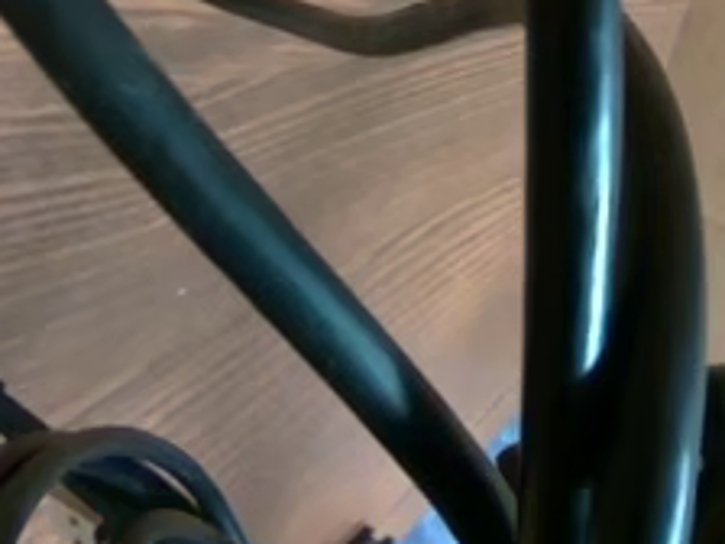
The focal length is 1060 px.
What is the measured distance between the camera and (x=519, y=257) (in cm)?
66.6

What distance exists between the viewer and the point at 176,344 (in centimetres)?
35.3

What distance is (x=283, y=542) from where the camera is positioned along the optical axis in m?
0.51

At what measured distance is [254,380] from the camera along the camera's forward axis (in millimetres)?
413

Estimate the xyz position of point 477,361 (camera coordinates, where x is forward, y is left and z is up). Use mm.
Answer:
(678, -75, -57)

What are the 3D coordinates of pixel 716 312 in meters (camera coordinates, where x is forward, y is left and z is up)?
(0.898, -0.314, -0.036)

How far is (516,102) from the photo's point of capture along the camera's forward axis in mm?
540

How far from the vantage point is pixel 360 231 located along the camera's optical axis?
441 millimetres

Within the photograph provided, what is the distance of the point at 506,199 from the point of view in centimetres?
59.7

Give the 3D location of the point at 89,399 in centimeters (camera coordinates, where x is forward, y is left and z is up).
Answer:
(32.5, 7.6, -3.7)

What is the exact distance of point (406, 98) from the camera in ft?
1.40

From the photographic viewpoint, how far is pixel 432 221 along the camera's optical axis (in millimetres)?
507
